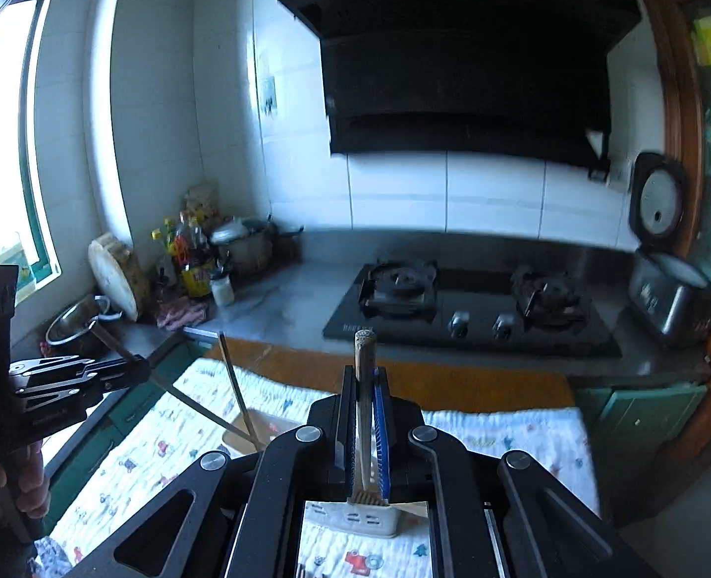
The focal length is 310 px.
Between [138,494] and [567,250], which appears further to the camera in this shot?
[567,250]

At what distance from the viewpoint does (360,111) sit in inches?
31.39

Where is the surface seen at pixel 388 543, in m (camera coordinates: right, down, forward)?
(0.038, 0.305, 0.271)

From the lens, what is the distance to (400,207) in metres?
1.00

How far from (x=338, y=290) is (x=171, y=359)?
0.55 meters

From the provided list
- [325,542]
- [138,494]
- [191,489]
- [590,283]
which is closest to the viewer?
[191,489]

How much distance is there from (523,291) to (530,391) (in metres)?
0.35

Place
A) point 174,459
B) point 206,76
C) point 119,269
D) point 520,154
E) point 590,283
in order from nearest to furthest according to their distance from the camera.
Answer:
point 174,459 < point 119,269 < point 520,154 < point 590,283 < point 206,76

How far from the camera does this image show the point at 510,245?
2.992 ft

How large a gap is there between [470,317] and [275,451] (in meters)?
0.73

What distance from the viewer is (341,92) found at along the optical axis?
30.71 inches

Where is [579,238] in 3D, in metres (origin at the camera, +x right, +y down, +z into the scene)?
(0.770, -0.183, 0.836)

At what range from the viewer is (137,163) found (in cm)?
80.9

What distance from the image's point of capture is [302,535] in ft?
0.94

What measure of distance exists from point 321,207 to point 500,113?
68.7 cm

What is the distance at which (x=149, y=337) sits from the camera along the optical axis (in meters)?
0.75

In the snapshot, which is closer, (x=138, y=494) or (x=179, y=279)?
(x=138, y=494)

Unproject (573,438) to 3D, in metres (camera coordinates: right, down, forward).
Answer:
(0.348, 0.236, 0.352)

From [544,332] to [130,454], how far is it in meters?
0.93

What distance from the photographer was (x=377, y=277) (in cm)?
85.0

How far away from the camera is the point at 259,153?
40.97 inches

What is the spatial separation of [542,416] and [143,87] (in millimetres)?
1482

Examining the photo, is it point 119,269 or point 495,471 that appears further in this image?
point 119,269
